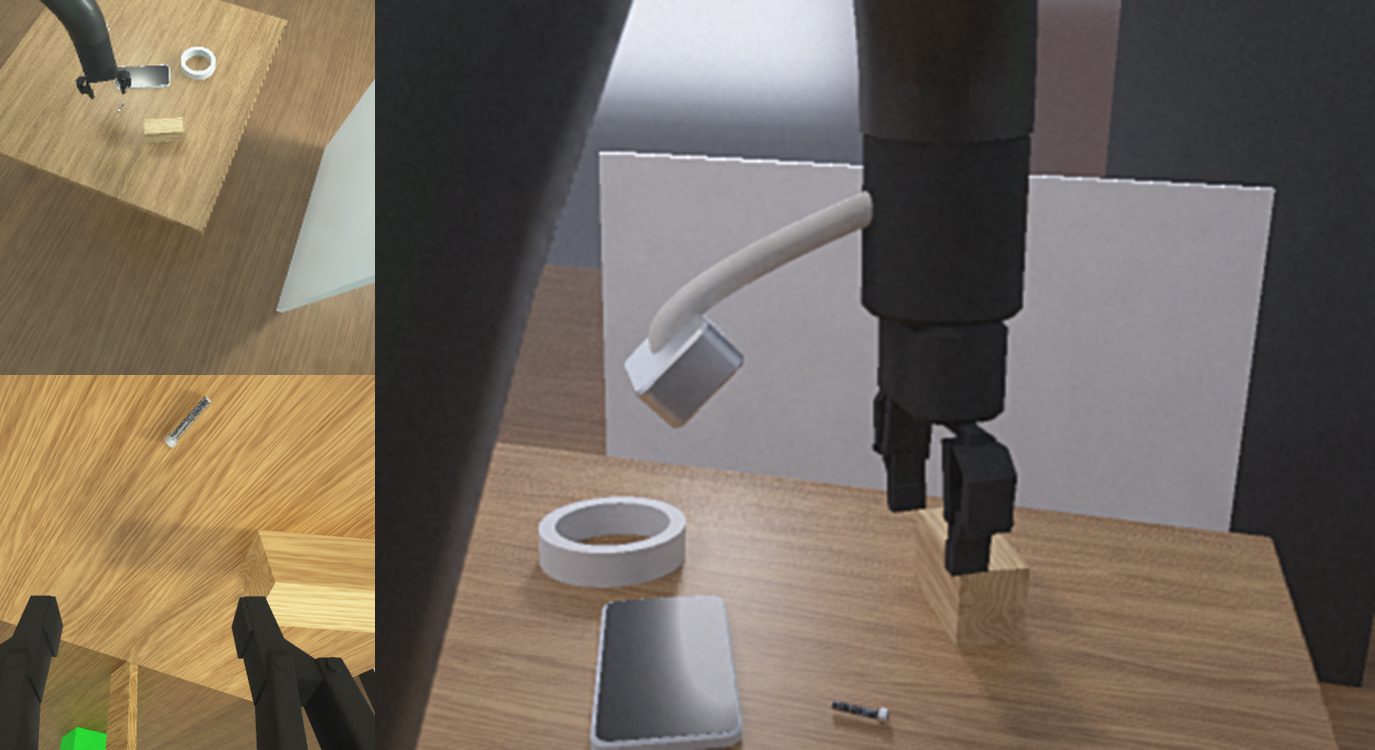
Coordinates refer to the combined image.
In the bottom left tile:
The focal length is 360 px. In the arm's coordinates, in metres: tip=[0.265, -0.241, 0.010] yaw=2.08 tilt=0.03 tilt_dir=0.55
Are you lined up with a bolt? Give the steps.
Bolt: at (186, 422)
Spot straight below the gripper: (146, 463)
Gap right in the picture ≈ 0.021 m
Gap up in the picture ≈ 0.027 m
Picture right, in the arm's axes = (cos(yaw), sin(yaw)) = (cos(2.08), sin(2.08)) = (-0.487, 0.873)
Picture up, in the arm's axes = (-sin(yaw), cos(yaw)) = (-0.873, -0.487)
Move = gap right × picture right + gap up × picture up = 0.021 × (-0.487, 0.873) + 0.027 × (-0.873, -0.487) = (-0.034, 0.005) m
Goal = tip + move = (0.265, -0.241) + (-0.034, 0.005) = (0.231, -0.236) m
Length of the move = √((-0.034)² + 0.005²) = 0.034 m
Lined up (within 0.02 m)? 0.034 ≥ 0.02, so no
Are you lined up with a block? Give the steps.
Block: at (321, 580)
Spot straight below the gripper: (146, 463)
Gap right in the picture ≈ 0.105 m
Gap up in the picture ≈ -0.053 m
Picture right, in the arm's axes = (cos(yaw), sin(yaw)) = (cos(2.08), sin(2.08)) = (-0.487, 0.873)
Picture up, in the arm's axes = (-sin(yaw), cos(yaw)) = (-0.873, -0.487)
Move = gap right × picture right + gap up × picture up = 0.105 × (-0.487, 0.873) + (-0.053) × (-0.873, -0.487) = (-0.005, 0.117) m
Goal = tip + move = (0.265, -0.241) + (-0.005, 0.117) = (0.260, -0.124) m
Length of the move = √((-0.005)² + 0.117²) = 0.117 m
Lined up (within 0.02 m)? 0.117 ≥ 0.02, so no
